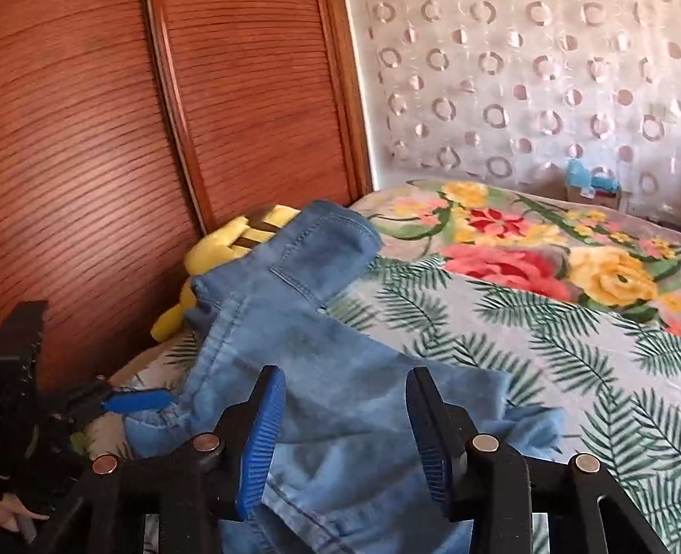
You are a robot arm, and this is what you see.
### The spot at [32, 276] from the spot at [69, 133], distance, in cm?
33.1cm.

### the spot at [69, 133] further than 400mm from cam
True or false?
True.

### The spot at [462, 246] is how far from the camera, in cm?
106.0cm.

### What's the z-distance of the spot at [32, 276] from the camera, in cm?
59.9cm.

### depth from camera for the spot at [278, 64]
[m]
1.053m.

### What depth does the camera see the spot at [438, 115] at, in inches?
80.3in.

